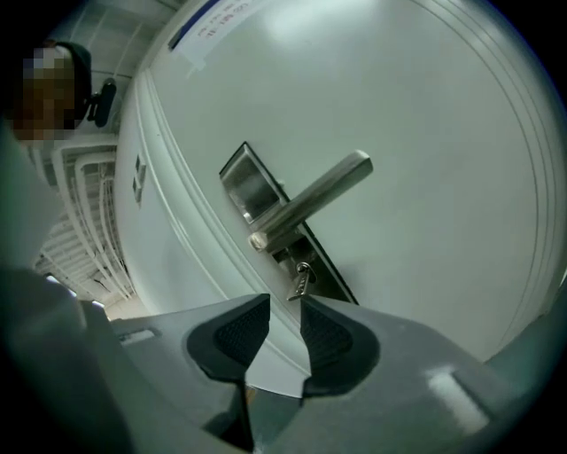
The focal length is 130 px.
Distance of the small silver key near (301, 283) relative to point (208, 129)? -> ~11.2 inches
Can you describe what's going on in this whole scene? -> A two-fingered gripper is seen through a round fisheye view, facing a pale door with a metal lever handle and a key in its lock. A person with a pixelated face is at the upper left, near a ceiling with pipes or rails. Part of a white sheet with reddish writing shows at the top of the door.
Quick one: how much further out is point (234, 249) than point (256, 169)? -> ~2.5 inches
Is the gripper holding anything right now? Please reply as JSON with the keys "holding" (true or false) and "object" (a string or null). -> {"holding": false, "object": null}
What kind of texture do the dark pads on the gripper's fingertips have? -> The dark pads have a fine, dotted or grid-like texture.
